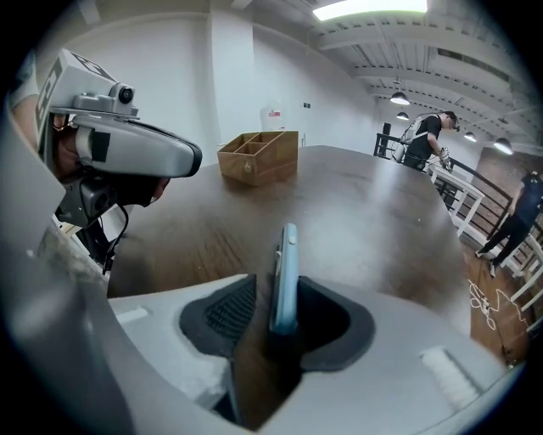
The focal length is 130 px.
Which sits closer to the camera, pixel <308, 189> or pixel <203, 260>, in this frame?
pixel <203, 260>
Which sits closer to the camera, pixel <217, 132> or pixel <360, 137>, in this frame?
pixel <217, 132>
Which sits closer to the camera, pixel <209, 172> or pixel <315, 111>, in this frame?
pixel <209, 172>
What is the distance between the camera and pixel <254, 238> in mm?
150
